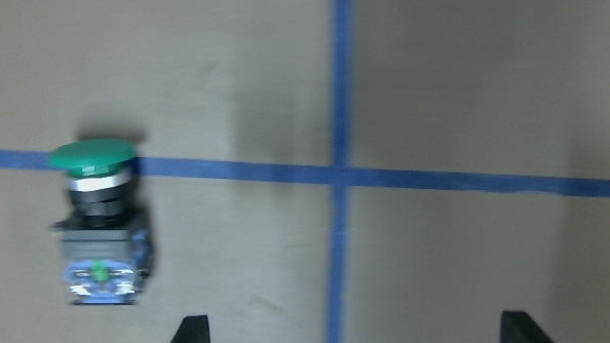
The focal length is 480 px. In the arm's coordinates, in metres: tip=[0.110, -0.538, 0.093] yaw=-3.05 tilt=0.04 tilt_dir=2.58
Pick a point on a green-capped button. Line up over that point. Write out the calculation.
Green-capped button: pixel (86, 157)
Spot straight below the gripper: (331, 232)
Error right in the picture ≈ -0.113 m
Error up in the picture ≈ 0.050 m
Picture right, in the arm's axes = (cos(yaw), sin(yaw)) = (cos(-3.05), sin(-3.05)) = (-0.996, -0.091)
Picture up, in the arm's axes = (-sin(yaw), cos(yaw)) = (0.091, -0.996)
Move = error right × picture right + error up × picture up = -0.113 × (-0.996, -0.091) + 0.050 × (0.091, -0.996) = (0.117, -0.040) m
Goal = tip + move = (0.110, -0.538) + (0.117, -0.040) = (0.227, -0.578) m
Length of the move = √(0.117² + (-0.040)²) = 0.124 m
Lined up to begin with (within 0.02 m)? 0.124 ≥ 0.02, so no
